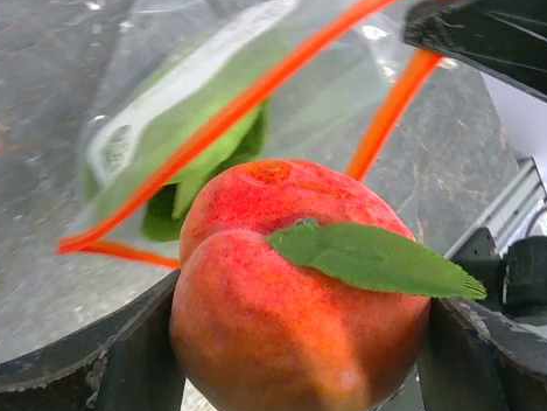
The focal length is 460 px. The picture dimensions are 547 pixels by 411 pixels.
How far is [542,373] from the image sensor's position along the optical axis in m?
0.061

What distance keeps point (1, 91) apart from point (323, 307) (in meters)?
0.300

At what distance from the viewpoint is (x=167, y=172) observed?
7.95 inches

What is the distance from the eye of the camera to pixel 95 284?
0.321 metres

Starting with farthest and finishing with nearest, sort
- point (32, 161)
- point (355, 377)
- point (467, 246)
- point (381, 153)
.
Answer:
point (467, 246)
point (381, 153)
point (32, 161)
point (355, 377)

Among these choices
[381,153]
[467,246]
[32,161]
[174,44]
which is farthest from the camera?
[467,246]

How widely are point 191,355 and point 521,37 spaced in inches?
7.16

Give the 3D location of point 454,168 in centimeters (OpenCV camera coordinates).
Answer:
(24.1, -4.9, 59.1)

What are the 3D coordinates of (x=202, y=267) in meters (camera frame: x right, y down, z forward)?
(-0.016, 0.014, 0.104)

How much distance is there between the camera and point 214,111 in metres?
0.202

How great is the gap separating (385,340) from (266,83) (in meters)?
0.126

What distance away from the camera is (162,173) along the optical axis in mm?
202

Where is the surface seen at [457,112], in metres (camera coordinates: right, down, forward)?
(0.257, -0.129, 0.619)

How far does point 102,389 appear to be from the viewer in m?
0.065

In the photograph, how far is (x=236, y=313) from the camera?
95mm

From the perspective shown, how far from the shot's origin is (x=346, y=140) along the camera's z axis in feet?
1.587

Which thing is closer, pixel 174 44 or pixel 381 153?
pixel 174 44

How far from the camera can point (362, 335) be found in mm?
95

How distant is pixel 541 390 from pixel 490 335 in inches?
1.49

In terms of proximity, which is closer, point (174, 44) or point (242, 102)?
point (242, 102)

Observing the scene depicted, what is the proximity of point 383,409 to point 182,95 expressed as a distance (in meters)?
0.377

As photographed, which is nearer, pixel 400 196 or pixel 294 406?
pixel 294 406

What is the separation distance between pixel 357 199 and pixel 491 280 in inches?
17.07
